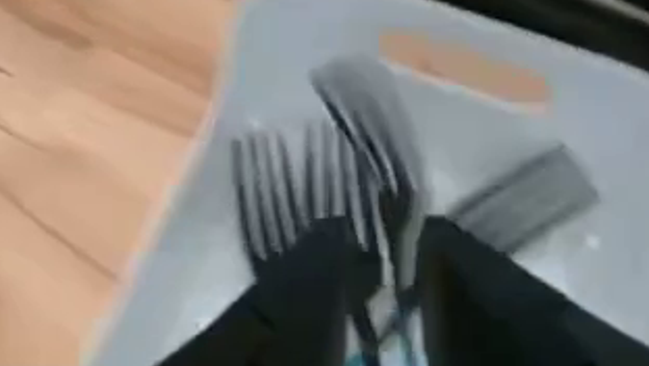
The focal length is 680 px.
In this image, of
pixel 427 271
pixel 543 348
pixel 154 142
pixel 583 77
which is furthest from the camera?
pixel 154 142

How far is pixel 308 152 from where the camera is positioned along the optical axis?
0.230 m

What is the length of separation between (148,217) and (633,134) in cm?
16.3

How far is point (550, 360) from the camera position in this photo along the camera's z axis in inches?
2.52

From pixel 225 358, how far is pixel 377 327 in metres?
0.167

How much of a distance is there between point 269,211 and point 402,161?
0.049 metres

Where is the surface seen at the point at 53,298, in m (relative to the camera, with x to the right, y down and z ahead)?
(-0.092, 0.039, 0.230)

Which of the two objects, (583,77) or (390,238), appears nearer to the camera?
(583,77)

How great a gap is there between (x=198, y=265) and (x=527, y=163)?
0.384ft

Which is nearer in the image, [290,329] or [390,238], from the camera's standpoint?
[290,329]

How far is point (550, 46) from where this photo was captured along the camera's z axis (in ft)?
0.632

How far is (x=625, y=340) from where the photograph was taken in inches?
2.69

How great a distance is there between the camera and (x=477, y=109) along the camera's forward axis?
219mm

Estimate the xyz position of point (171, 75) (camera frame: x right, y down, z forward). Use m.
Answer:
(-0.062, -0.044, 0.270)

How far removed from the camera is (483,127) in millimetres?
223

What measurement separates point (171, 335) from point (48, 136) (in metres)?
0.092

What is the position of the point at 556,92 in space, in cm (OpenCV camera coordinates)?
(7.0, -2.8, 20.3)

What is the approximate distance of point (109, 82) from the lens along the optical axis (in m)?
0.267

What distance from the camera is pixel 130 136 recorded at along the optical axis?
258 millimetres

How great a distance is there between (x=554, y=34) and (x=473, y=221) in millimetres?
101

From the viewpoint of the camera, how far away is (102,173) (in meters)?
0.250

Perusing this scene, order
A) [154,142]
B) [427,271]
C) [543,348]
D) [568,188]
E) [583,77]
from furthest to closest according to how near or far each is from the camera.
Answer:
[154,142]
[568,188]
[583,77]
[427,271]
[543,348]

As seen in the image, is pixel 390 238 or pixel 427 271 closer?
pixel 427 271
